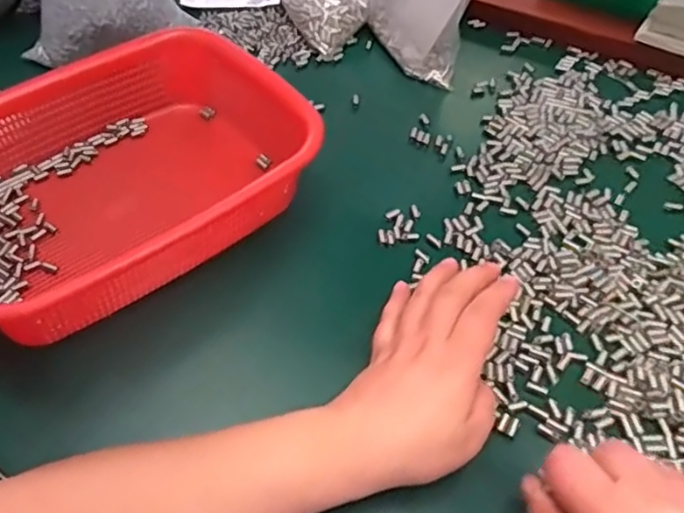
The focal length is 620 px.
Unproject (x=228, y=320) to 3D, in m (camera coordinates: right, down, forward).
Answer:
(-0.089, 0.050, 0.473)

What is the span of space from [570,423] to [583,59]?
375 mm

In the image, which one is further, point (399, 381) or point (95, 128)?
point (95, 128)

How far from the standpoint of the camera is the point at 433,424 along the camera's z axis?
34.5cm

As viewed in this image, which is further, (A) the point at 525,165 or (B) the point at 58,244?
(A) the point at 525,165

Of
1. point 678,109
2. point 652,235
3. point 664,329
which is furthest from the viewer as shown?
point 678,109

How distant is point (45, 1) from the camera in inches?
21.91

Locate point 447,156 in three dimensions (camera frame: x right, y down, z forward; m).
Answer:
(0.086, -0.086, 0.551)

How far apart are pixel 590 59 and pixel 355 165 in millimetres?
265

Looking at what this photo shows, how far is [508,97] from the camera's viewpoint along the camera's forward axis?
596 mm

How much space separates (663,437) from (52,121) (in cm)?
50.5

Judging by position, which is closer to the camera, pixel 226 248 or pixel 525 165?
pixel 226 248

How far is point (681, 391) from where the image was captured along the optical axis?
42.4 cm

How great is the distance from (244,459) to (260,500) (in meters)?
0.022

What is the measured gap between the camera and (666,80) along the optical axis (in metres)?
0.618

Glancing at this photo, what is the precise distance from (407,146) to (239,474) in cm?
33.3

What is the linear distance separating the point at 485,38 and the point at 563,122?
0.137 m

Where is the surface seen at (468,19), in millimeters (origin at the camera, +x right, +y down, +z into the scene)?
(122, -238, 650)

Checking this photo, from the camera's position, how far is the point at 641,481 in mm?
323

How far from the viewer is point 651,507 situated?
0.312 m

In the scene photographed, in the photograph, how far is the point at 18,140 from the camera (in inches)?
19.64

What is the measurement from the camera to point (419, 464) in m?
0.342

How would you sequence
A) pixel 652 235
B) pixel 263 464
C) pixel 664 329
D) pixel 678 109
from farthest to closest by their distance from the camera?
pixel 678 109
pixel 652 235
pixel 664 329
pixel 263 464
